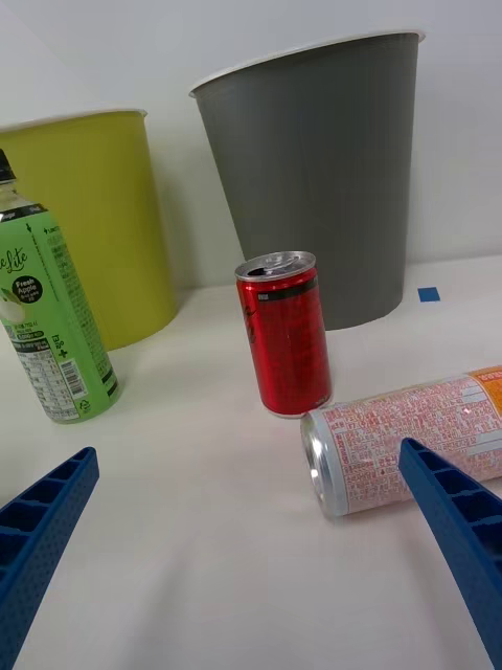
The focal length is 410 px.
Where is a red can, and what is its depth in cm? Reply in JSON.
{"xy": [281, 306], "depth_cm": 25.0}
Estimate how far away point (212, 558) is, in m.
0.200
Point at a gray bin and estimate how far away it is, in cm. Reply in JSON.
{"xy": [329, 152], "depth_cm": 32.3}
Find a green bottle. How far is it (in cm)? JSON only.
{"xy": [42, 304], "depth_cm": 28.7}
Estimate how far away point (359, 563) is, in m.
0.183
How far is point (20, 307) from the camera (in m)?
0.282
